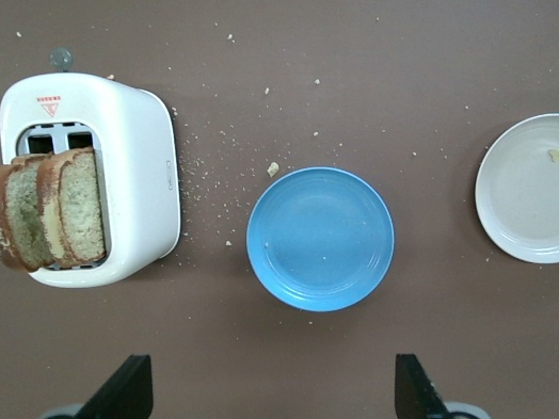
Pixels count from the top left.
Pulling the white toaster to centre it in the picture: is the trailing edge its right or left side?
left
Which way should the gripper drift, right or left, to steer clear of the white toaster?
right
